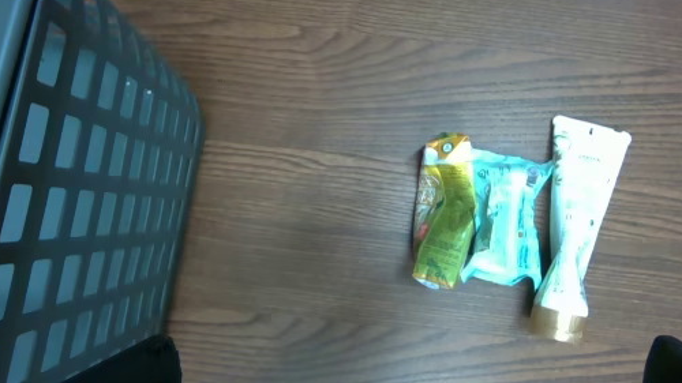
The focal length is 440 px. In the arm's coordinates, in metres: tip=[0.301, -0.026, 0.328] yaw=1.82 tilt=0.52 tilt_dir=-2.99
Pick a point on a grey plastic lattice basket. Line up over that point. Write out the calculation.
Grey plastic lattice basket: at (85, 128)
Spot straight below the gripper: (384, 260)
Offset right in the image ≈ -0.159 m
Offset up in the image ≈ 0.081 m
Image right, in the arm's axes = (cos(yaw), sin(yaw)) = (cos(1.82), sin(1.82)) = (-0.247, 0.969)
Image up, in the arm's axes = (-sin(yaw), cos(yaw)) = (-0.969, -0.247)
Move = offset right × image right + offset up × image up = -0.159 × (-0.247, 0.969) + 0.081 × (-0.969, -0.247) = (-0.039, -0.174) m
Goal = tip + move = (0.301, -0.026) + (-0.039, -0.174) = (0.262, -0.200) m
Length of the move = √((-0.039)² + (-0.174)²) = 0.178 m
Lined up before the move (within 0.02 m)? 0.178 ≥ 0.02, so no
